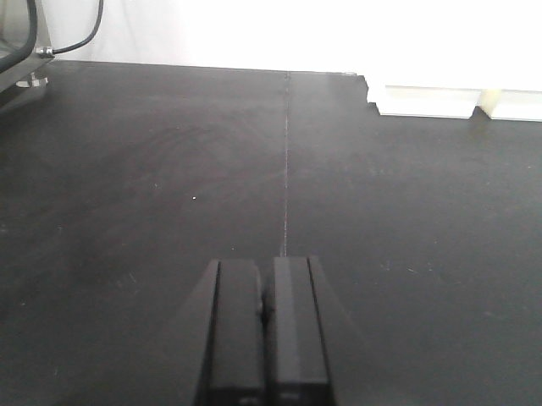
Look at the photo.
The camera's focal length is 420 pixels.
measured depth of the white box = 588 millimeters
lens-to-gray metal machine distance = 613 millimeters
